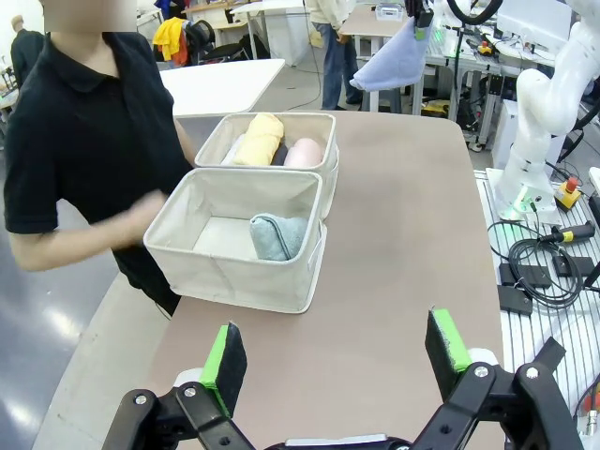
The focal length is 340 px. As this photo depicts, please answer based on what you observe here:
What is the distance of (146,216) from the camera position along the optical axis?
62.1 centimetres

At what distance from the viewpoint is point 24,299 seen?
5.642 ft

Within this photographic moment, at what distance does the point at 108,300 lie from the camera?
1.683 m

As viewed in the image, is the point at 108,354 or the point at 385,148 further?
the point at 108,354

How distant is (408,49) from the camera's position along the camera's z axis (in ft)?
2.288

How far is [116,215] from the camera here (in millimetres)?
604

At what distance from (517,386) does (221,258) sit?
454 mm

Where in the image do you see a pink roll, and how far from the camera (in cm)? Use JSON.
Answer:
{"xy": [302, 153], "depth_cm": 76.9}

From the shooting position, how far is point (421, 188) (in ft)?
2.530

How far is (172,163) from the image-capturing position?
673mm

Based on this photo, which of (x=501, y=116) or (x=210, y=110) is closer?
(x=210, y=110)

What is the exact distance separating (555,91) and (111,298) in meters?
2.128

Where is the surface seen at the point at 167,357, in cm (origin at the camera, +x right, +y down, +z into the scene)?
(-22.8, 22.5, 53.4)

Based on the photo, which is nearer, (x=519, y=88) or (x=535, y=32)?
(x=519, y=88)

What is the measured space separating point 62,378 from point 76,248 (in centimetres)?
140.4

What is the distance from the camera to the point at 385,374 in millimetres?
486

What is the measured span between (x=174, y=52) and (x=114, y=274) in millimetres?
2645

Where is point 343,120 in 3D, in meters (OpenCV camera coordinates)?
(0.143, -0.341, 1.022)
